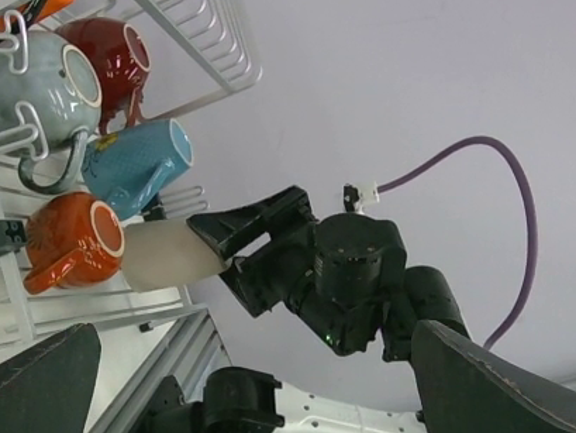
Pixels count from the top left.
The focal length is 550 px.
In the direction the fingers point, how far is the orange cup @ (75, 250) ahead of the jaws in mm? Around 206 mm to go.
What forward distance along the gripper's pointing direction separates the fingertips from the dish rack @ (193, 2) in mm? Looks like 403 mm.
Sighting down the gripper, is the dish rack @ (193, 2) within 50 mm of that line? No
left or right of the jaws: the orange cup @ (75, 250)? Left for the orange cup @ (75, 250).
